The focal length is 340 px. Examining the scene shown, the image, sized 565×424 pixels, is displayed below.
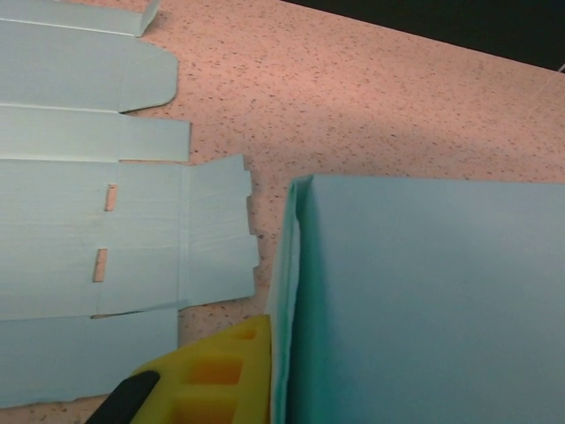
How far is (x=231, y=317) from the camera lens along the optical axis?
0.19m

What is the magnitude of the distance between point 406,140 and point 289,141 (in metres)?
0.11

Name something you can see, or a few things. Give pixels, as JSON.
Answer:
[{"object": "raised teal panel", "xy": [424, 300]}]

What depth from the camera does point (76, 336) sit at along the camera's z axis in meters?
0.17

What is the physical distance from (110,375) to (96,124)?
165 mm

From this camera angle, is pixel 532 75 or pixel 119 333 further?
pixel 532 75

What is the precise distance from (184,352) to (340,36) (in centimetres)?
37.8

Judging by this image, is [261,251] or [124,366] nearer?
[124,366]

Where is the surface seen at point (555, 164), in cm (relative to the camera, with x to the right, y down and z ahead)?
(26.2, -4.5, 32.6)

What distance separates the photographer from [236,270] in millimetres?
202

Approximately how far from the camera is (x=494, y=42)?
40.8 centimetres

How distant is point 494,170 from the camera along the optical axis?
30.3cm

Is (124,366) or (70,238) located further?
(70,238)

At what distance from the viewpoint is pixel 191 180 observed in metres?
0.23

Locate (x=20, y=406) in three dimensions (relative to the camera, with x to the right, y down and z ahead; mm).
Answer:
(-114, 85, 149)

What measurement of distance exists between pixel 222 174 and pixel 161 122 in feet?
0.20

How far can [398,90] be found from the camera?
33.7cm

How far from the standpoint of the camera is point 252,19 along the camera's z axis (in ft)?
1.15
